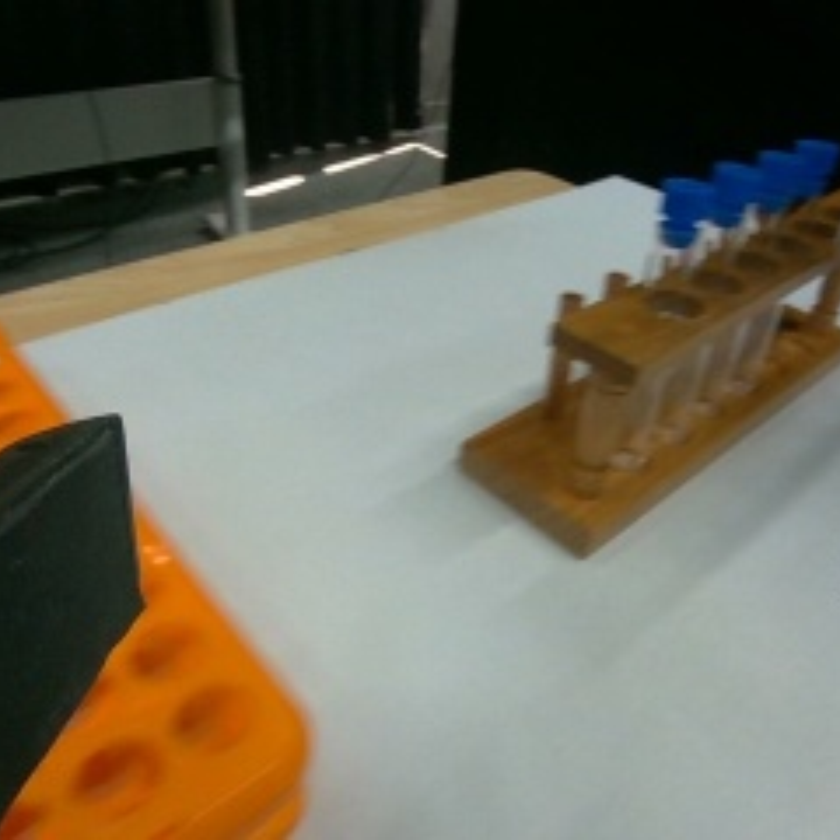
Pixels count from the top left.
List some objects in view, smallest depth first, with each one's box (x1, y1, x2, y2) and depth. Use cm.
- test tube with blue cap: [612, 178, 714, 469], 24.8 cm
- test tube with blue cap: [714, 161, 763, 248], 26.4 cm

